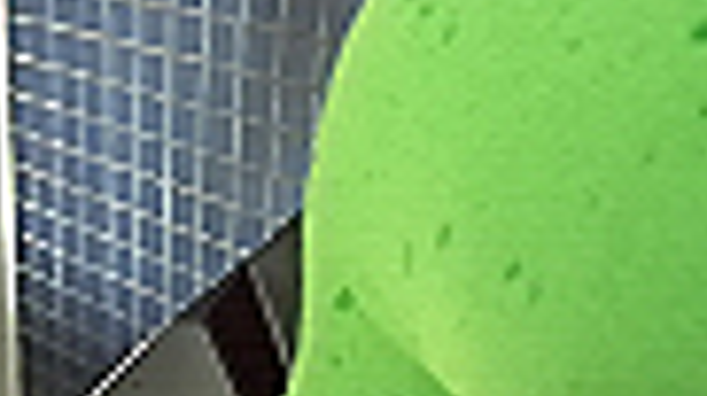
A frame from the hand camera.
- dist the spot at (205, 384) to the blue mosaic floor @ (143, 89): 49.7 cm
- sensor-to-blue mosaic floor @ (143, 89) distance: 85.2 cm
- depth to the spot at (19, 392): 118.8 cm
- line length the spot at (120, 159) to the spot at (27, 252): 28.9 cm
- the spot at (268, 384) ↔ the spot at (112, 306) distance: 60.1 cm
